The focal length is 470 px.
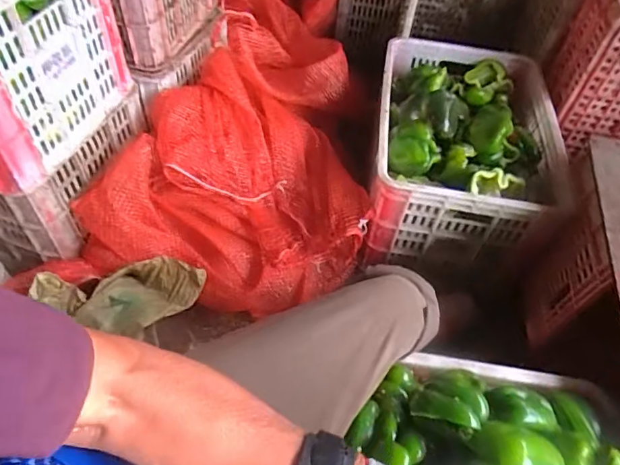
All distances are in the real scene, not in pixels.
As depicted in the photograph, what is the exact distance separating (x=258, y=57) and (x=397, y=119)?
1.454ft

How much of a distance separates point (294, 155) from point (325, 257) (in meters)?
0.232

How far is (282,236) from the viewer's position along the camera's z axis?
0.982 m

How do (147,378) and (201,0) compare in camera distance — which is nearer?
(147,378)

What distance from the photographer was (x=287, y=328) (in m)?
0.485

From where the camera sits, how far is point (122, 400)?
30.2cm

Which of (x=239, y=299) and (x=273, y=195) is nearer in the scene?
(x=239, y=299)

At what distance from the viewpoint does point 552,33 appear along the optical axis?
3.687ft

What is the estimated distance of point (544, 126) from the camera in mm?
1021

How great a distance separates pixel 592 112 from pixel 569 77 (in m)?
0.095

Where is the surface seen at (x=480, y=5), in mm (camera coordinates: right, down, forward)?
(495, -659, 1350)

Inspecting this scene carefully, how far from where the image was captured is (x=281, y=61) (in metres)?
1.246

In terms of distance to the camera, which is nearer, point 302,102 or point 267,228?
point 267,228

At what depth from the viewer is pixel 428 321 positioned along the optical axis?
0.576 meters

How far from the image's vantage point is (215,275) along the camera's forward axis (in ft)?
2.990

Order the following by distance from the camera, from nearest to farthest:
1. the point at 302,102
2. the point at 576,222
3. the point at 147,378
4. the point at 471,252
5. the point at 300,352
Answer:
the point at 147,378 < the point at 300,352 < the point at 576,222 < the point at 471,252 < the point at 302,102

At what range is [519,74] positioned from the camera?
1095 millimetres

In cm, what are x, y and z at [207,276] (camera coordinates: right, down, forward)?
(-19.9, 8.5, 90.1)

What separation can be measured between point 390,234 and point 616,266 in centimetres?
38.9

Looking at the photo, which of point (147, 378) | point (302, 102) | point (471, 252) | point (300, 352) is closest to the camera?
point (147, 378)

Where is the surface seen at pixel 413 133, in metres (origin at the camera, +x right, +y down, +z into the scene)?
(0.202, -0.195, 0.912)

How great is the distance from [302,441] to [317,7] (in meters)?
1.327

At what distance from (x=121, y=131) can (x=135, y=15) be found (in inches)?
9.36
